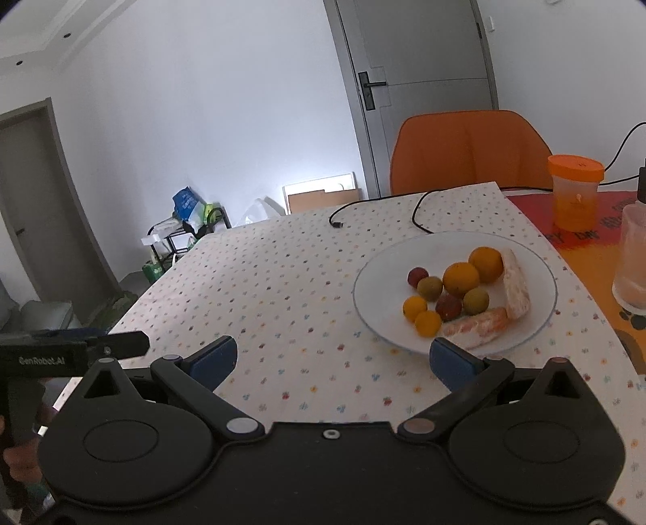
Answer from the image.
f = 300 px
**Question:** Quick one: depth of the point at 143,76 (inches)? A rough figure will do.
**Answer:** 61 inches, roughly.

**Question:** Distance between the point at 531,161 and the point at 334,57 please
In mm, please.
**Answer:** Somewhere around 1338 millimetres.

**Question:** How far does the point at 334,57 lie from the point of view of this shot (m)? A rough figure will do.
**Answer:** 1.44 metres or so.

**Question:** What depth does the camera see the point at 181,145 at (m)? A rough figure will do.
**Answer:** 1.83 metres, roughly.

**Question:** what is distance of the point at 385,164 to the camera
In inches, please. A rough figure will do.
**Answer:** That's 68 inches.

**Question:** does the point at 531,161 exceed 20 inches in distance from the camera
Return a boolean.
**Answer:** True

